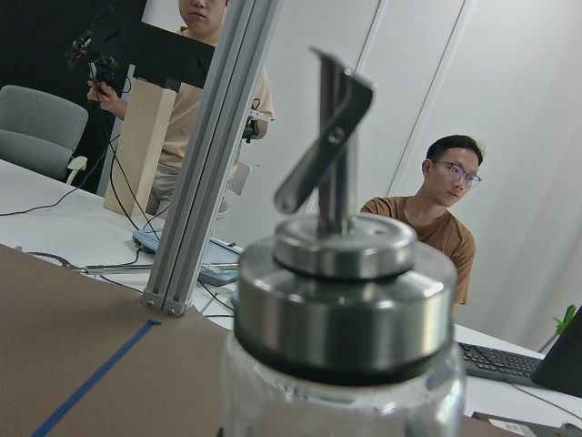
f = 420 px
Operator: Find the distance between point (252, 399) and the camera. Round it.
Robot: About 0.21 meters.
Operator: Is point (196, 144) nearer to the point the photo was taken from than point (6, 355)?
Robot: No.
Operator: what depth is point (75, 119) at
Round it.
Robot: About 2.30 meters.
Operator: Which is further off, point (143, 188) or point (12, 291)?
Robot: Point (143, 188).
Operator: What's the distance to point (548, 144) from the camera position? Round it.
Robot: About 2.32 meters.
